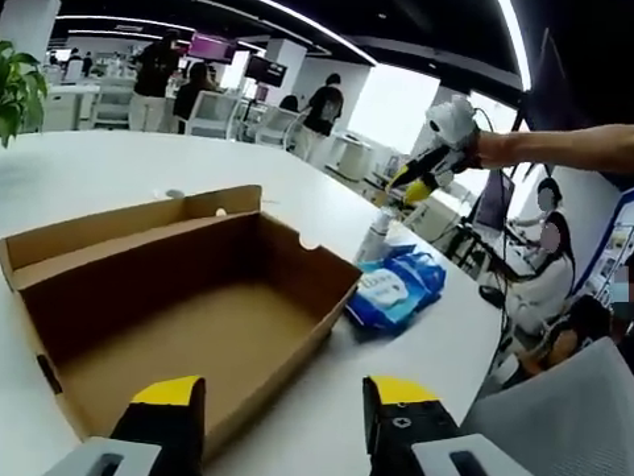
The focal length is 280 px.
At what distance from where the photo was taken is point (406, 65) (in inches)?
178.88

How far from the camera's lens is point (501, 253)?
2.516 ft

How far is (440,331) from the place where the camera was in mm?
430

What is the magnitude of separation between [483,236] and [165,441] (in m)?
0.963

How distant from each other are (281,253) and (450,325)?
348mm

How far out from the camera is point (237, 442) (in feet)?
0.565

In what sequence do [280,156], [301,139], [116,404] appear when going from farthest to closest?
1. [301,139]
2. [280,156]
3. [116,404]

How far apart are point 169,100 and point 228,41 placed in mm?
1125

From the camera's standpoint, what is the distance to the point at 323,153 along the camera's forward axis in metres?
4.182

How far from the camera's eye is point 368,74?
17.061 ft

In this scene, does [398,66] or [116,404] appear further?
[398,66]

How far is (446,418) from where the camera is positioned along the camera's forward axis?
0.062m

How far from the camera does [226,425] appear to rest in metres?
0.147

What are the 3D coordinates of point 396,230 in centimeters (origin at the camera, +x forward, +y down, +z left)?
(82.7, -2.6, -24.2)

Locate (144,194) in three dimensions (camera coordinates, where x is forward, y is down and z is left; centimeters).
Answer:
(45.1, -8.9, 32.4)

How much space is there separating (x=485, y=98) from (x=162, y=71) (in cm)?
476.4

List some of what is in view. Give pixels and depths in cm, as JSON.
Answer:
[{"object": "cardboard box", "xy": [178, 305], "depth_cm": 27.1}]

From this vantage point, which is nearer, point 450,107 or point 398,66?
point 450,107
